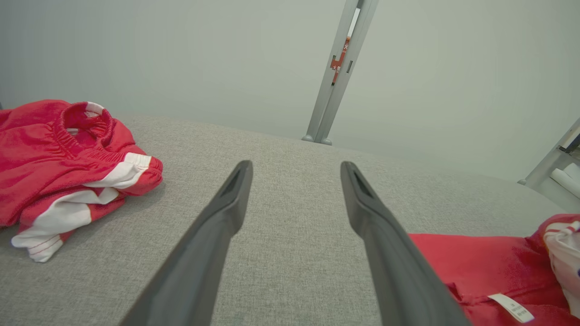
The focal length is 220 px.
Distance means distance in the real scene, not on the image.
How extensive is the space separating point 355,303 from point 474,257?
161 mm

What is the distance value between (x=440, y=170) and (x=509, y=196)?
147mm

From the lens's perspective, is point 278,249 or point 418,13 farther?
point 418,13

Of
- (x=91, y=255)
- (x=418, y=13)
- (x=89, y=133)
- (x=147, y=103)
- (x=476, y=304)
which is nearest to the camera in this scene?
(x=91, y=255)

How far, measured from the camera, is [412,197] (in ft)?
1.106

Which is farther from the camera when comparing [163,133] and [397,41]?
[397,41]

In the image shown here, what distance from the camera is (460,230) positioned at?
0.296m

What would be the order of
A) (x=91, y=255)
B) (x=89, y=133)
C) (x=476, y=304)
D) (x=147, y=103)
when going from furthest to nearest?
(x=147, y=103) > (x=89, y=133) > (x=476, y=304) > (x=91, y=255)

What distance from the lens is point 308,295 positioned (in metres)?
0.184

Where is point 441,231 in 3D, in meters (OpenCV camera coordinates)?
(0.201, 0.100, 0.286)

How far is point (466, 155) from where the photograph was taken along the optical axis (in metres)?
0.839

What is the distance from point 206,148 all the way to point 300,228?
0.185 meters

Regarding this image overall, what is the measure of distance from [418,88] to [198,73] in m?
0.668

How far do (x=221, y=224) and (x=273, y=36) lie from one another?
0.614 metres

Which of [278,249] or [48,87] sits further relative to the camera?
[48,87]

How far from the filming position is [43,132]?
23.6 cm

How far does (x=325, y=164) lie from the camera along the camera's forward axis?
36.4 centimetres

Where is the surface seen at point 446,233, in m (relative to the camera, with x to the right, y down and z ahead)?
(0.206, 0.103, 0.284)

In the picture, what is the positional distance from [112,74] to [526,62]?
1.255 m

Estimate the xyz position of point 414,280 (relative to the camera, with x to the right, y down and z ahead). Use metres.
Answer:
(0.033, 0.033, 0.057)

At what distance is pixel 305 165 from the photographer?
0.349 metres

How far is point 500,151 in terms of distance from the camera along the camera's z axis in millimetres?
840

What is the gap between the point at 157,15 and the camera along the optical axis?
0.539 meters
